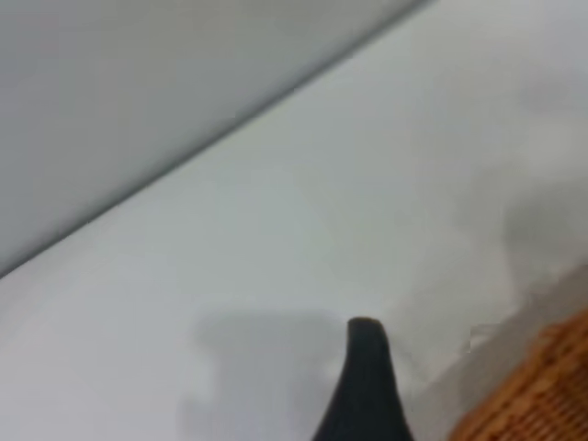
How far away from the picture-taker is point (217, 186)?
0.442 metres

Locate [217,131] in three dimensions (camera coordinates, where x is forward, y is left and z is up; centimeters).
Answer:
(46.8, 6.9, 8.0)

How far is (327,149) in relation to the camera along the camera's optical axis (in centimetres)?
45.2

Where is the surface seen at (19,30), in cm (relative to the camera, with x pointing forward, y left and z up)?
(29.5, 14.6, 10.2)

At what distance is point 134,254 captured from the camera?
42.7cm

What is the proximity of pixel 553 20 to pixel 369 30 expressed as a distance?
157mm

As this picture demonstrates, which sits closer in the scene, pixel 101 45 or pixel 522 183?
pixel 101 45

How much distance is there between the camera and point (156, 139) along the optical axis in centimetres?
43.1

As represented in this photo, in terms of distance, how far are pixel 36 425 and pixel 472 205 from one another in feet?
1.168

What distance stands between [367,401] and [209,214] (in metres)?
0.356

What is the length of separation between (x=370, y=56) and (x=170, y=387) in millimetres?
308

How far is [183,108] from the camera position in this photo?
0.424 m

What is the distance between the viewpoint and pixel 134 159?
434 mm

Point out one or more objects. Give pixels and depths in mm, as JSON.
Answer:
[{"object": "orange-brown basket", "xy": [542, 396], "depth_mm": 365}]

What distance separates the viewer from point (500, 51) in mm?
479

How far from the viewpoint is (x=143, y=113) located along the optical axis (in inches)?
15.81
